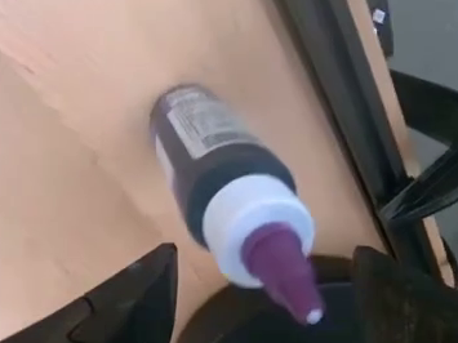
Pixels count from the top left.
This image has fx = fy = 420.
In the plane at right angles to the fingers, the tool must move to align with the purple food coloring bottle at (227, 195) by 1.1 cm left and 2.0 cm up.
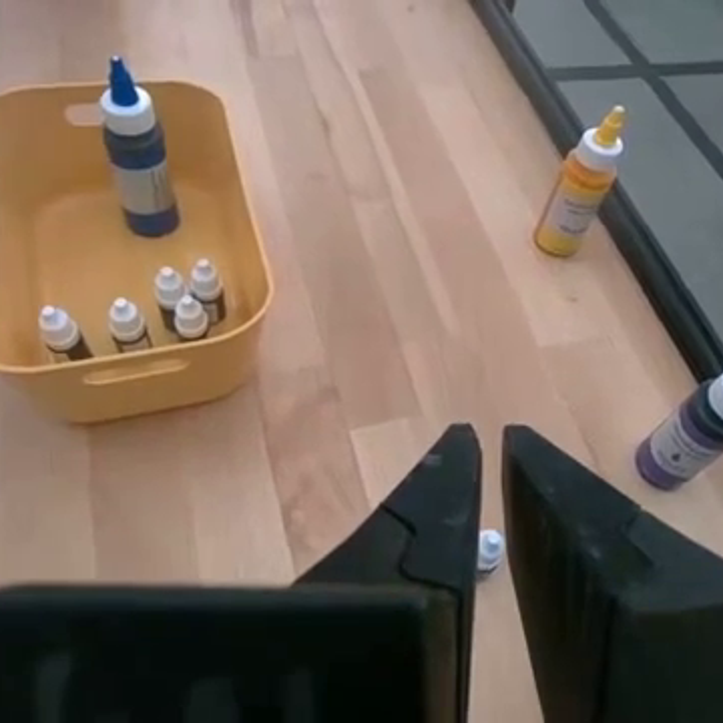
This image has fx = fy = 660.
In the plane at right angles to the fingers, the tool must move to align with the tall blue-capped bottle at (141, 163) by 17.7 cm left and 2.9 cm up.
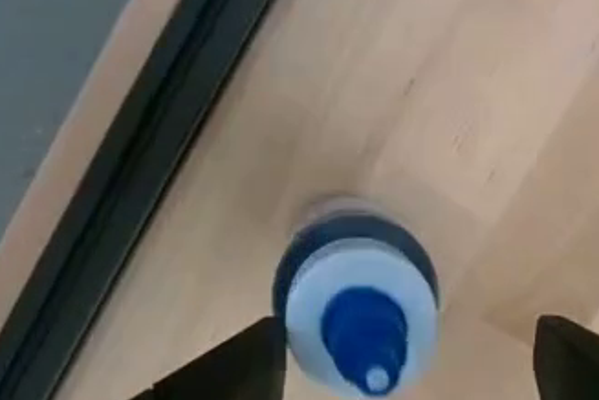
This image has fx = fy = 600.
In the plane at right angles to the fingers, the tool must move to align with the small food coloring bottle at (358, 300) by 1.1 cm left and 1.4 cm up.
